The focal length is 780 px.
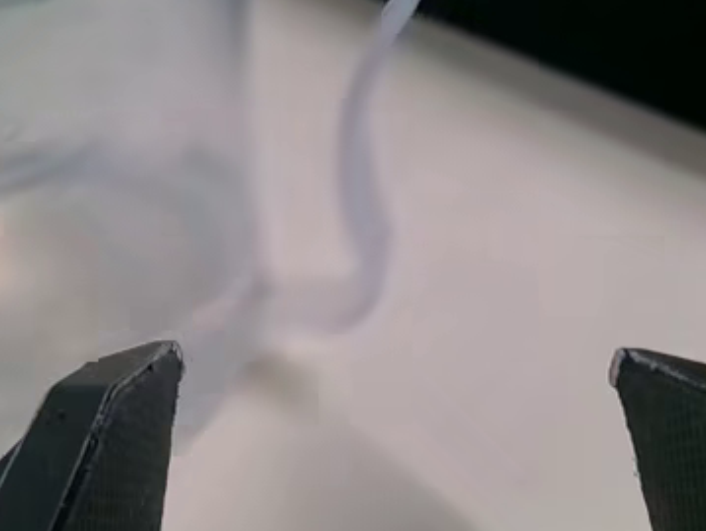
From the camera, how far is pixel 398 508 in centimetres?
13.0

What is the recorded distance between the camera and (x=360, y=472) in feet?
0.44

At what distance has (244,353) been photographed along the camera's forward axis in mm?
151

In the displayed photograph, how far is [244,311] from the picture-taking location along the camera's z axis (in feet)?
0.52

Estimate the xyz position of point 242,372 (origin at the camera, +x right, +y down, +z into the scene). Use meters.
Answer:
(-0.021, 0.021, 0.149)

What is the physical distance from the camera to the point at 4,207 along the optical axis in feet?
0.57

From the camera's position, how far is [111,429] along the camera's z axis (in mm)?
70

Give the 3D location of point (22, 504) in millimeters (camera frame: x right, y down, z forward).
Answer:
(-27, 19, 60)

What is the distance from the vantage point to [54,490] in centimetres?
6.1

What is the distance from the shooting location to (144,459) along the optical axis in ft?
0.26
